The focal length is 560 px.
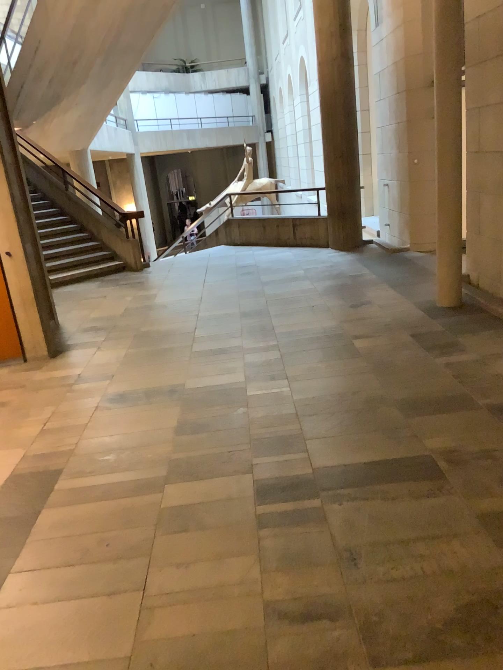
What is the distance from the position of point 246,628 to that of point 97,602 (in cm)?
60

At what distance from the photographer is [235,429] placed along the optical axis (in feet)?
11.0

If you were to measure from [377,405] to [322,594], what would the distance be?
158cm

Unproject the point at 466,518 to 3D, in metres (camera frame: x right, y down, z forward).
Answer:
(0.90, 0.79, 2.32)

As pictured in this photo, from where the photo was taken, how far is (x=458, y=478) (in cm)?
258

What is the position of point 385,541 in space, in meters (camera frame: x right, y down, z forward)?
(0.54, 0.86, 2.24)

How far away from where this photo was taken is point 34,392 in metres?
4.36

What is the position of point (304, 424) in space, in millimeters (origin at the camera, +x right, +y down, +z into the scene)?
(318, 573, 3312)

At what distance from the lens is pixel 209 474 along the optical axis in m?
2.90

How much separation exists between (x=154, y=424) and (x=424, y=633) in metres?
2.14

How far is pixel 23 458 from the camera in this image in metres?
3.31

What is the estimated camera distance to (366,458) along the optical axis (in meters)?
2.86

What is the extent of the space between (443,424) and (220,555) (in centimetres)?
150

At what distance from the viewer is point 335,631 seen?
186 centimetres

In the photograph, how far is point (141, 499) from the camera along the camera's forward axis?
274 centimetres

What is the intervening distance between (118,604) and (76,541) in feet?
1.62

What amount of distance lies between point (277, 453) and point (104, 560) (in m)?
1.07

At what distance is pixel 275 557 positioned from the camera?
2.23 meters
